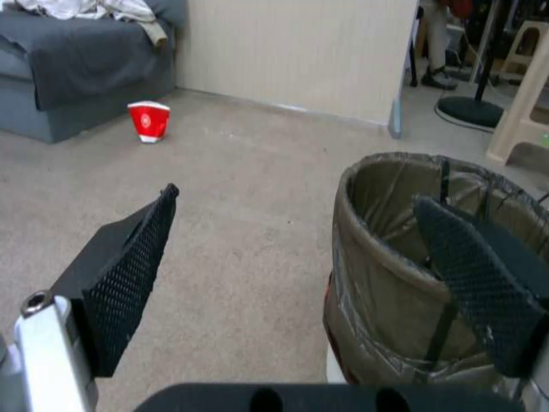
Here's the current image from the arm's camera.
Operator: Depth estimate for the spot at pixel (x=92, y=159), please. Answer in a sentence.
Robot: The spot at pixel (x=92, y=159) sits 34.4 inches from the camera.
Operator: Which is closer to where the photo was taken from, the spot at pixel (x=347, y=202) or the spot at pixel (x=250, y=294)? Answer in a sentence.
Robot: From the camera's viewpoint, the closer of the spot at pixel (x=347, y=202) and the spot at pixel (x=250, y=294) is the spot at pixel (x=347, y=202).
Operator: Going by depth from the camera, is the spot at pixel (x=102, y=51) the nearer one relative to the spot at pixel (x=176, y=56)? Write 1 for yes and 0 for no.
Robot: 1
Operator: Please tell me the depth of the spot at pixel (x=373, y=86) as seen from the camera. Answer in a sentence.
Robot: The distance between the lens and the spot at pixel (x=373, y=86) is 52.5 inches.
